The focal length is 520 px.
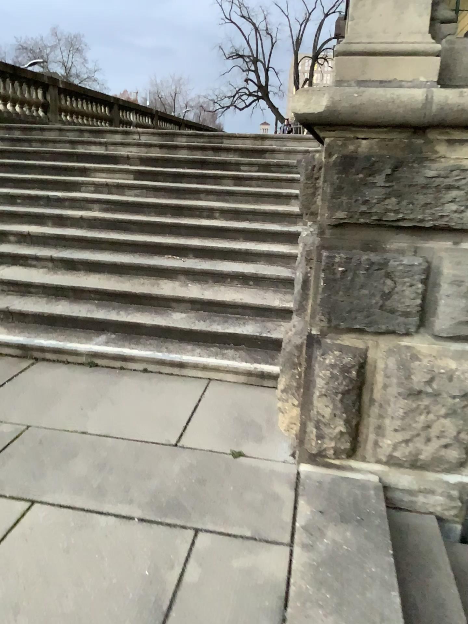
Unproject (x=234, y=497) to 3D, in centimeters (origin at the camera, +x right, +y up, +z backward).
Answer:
(0, -89, -239)

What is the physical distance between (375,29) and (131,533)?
229 cm

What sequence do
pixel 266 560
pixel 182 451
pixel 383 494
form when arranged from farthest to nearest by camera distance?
1. pixel 182 451
2. pixel 383 494
3. pixel 266 560

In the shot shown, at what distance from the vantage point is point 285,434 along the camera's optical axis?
2955 mm

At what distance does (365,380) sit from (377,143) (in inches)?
41.7

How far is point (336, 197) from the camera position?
87.8 inches

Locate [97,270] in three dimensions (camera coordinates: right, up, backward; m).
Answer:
(-1.20, 0.31, -4.58)

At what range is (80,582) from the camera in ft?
6.13

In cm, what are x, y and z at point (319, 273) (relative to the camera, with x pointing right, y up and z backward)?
(40, 15, -240)

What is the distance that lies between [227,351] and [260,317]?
463 mm

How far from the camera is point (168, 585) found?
6.19 feet

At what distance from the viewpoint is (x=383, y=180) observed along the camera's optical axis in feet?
7.10

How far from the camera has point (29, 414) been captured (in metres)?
3.04

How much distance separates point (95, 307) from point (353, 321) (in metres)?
2.55

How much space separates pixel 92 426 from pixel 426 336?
6.11 feet

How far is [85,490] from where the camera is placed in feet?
7.78

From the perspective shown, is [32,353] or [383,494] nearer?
[383,494]

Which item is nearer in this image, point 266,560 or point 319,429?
point 266,560

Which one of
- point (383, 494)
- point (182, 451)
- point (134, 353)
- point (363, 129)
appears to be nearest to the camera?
point (363, 129)

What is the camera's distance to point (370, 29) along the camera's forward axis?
2119 millimetres

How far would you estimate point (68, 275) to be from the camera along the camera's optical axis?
450 cm

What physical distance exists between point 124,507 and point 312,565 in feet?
2.75

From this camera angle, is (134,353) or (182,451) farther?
(134,353)
